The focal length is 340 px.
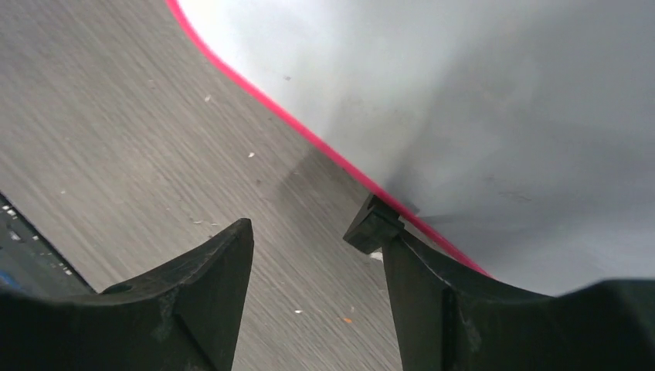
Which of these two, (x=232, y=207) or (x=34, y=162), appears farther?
(x=34, y=162)

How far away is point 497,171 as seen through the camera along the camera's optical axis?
0.140 meters

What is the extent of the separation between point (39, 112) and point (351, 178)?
19.0cm

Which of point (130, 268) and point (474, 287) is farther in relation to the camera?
point (130, 268)

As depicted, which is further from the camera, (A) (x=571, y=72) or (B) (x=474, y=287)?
(A) (x=571, y=72)

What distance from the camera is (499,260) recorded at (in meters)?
0.152

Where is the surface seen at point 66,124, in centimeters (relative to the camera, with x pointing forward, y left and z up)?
(19.4, 15.1, 3.8)

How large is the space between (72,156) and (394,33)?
7.77 inches

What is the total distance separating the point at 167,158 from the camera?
0.183 m

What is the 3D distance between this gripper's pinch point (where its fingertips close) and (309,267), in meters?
0.040

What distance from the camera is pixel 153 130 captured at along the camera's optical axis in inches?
7.04

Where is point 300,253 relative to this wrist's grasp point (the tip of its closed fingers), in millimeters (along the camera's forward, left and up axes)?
(31, 9, -17)

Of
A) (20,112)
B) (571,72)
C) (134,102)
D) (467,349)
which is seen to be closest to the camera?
(467,349)

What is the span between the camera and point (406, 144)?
145 millimetres

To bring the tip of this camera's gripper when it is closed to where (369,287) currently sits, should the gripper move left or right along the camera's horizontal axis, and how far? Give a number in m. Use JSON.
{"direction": "right", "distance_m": 0.027}

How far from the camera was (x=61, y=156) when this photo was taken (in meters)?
0.203

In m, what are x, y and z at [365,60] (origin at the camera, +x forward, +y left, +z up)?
(0.138, -0.018, 0.054)

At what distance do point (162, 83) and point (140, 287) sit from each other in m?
0.125

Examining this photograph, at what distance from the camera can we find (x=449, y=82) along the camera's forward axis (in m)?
0.133

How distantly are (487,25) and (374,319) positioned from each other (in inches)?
5.83

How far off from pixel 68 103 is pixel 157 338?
0.185 metres

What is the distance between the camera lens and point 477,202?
14.5 cm

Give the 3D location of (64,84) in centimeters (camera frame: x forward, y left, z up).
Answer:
(18.4, 14.4, 5.9)

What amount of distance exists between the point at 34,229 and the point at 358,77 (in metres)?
0.251

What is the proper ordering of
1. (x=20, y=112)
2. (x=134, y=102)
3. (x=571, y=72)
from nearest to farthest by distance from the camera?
(x=571, y=72) → (x=134, y=102) → (x=20, y=112)

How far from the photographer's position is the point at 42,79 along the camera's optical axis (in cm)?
18.7

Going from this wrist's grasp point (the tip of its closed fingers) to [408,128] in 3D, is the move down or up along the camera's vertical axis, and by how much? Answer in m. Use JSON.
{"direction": "up", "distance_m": 0.044}
